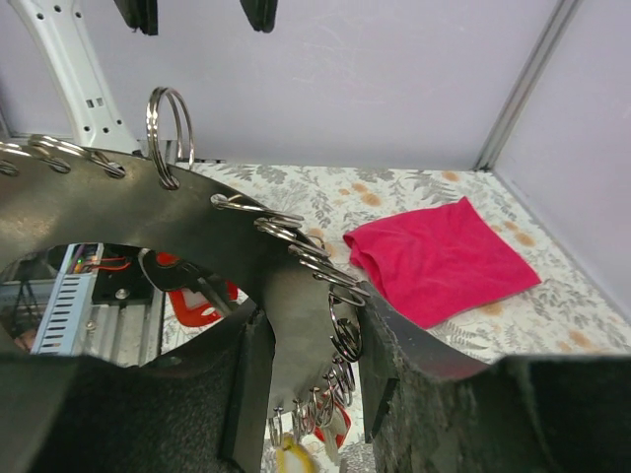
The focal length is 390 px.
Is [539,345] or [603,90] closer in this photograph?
[539,345]

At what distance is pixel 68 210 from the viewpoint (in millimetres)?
82

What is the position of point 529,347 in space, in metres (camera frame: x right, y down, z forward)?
(0.300, 0.151, 0.544)

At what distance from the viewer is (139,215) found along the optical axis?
0.279 feet

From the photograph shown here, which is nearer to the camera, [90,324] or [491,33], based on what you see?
[90,324]

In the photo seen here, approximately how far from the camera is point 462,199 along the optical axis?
0.748 metres

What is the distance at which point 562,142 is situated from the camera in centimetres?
75.8

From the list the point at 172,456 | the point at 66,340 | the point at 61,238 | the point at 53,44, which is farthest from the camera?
the point at 66,340

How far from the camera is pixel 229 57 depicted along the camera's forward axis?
0.682 meters

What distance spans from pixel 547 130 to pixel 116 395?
933mm

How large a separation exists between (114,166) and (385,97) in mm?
790

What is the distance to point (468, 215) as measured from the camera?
28.44 inches

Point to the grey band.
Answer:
(198, 218)

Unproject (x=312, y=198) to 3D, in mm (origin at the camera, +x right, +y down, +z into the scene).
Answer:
(-13, -78, 709)

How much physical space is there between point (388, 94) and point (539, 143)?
0.339 metres

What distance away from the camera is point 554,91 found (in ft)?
2.535

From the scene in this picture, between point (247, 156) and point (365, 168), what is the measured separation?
0.252 metres

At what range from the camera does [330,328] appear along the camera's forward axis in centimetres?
11.9
